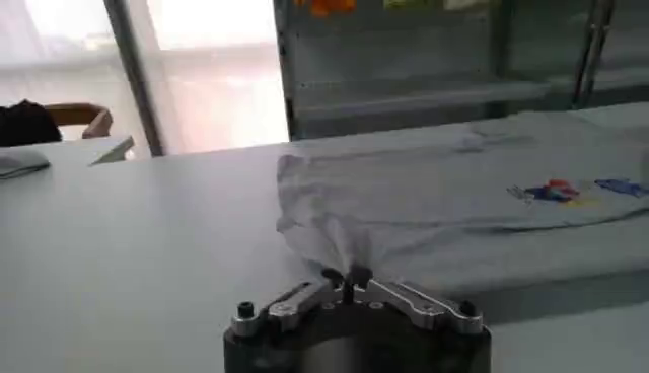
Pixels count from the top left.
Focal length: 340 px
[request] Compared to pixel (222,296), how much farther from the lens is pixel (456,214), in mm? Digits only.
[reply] 75
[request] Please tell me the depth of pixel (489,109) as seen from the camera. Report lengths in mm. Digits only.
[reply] 1520
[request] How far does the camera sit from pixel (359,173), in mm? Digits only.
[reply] 441
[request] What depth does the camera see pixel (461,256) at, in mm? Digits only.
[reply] 271
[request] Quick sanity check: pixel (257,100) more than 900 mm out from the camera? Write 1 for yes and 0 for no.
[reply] 1
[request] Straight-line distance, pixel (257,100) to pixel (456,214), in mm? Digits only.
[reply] 1445
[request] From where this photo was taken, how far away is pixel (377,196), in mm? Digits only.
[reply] 383
